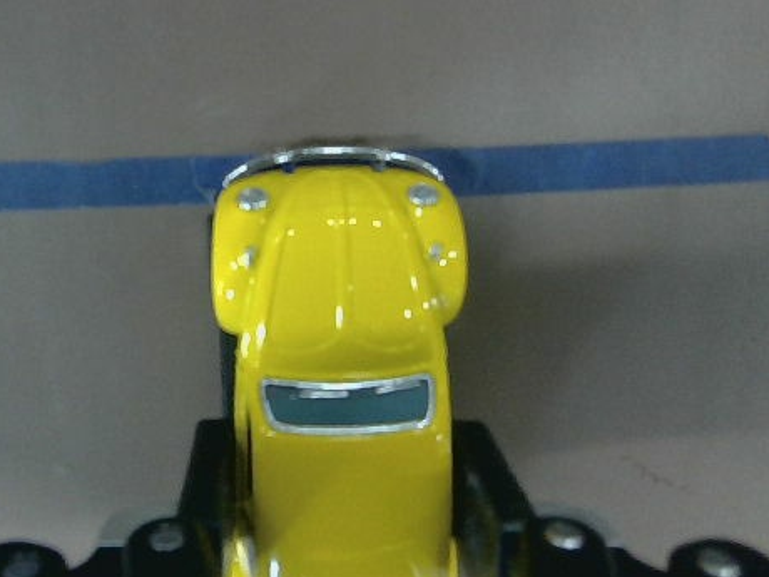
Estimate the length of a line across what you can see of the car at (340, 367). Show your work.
Real span ≈ 3.9 cm
Edge pixels: (233, 367), (447, 367)
Span in pixels = 447 - 233 = 214 px
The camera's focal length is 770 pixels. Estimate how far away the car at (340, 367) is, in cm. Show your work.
Distance = focal length × real span / span in pixels = 770 × 3.9 / 214 = 14.0 cm
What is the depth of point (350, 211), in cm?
14.5
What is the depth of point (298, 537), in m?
0.135
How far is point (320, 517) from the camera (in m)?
0.135
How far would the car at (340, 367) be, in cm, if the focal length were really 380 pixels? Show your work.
Distance = focal length × real span / span in pixels = 380 × 3.9 / 214 = 6.9 cm
